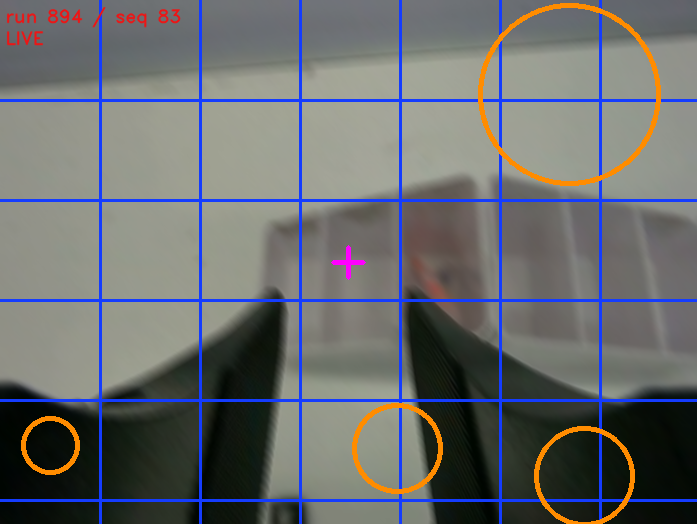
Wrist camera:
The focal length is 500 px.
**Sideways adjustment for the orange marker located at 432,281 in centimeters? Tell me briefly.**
Something like 4.9 cm to the right.

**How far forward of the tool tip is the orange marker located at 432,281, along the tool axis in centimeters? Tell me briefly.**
Approximately 8.1 cm.

